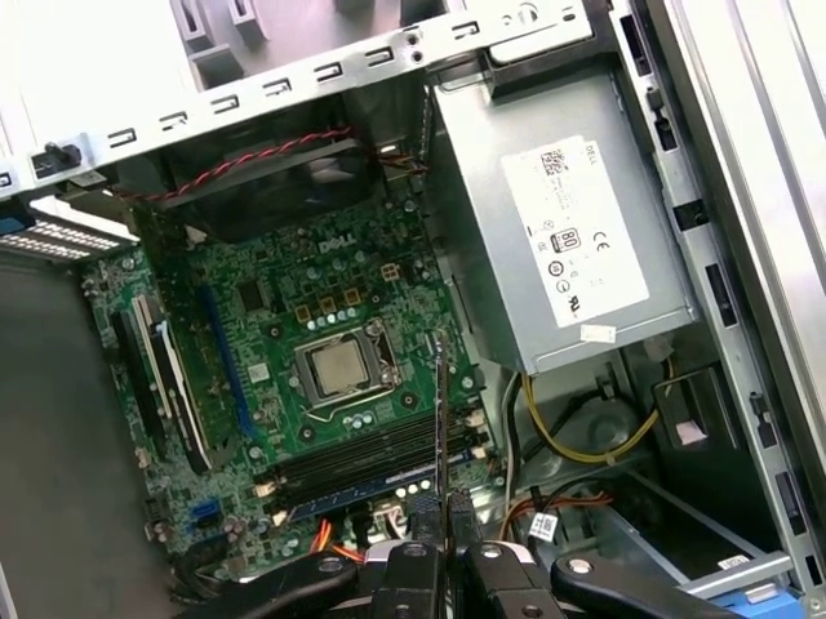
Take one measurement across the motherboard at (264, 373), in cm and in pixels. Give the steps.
Physical size ≈ 24.2 cm
Endpoints: (124, 411), (458, 323)
Size in pixels = sqrt((458 - 124)^2 + (411 - 323)^2) = 345 px
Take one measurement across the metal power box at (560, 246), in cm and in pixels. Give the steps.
Physical size ≈ 11.7 cm
Endpoints: (512, 97), (595, 352)
Size in pixels = sqrt((595 - 512)^2 + (352 - 97)^2) = 268 px
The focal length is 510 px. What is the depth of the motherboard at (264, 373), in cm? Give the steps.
Distance = focal length * physical size / size in pixels = 510 * 24.2 / 345 = 35.8 cm
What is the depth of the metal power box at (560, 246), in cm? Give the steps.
Distance = focal length * physical size / size in pixels = 510 * 11.7 / 268 = 22.3 cm
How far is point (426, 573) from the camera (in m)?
0.104
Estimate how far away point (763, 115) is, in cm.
20.5
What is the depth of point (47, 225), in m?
0.277
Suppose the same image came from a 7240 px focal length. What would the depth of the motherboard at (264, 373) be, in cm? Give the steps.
Distance = focal length * physical size / size in pixels = 7240 * 24.2 / 345 = 507.8 cm
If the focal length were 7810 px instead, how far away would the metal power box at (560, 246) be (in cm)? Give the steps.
Distance = focal length * physical size / size in pixels = 7810 * 11.7 / 268 = 341.0 cm
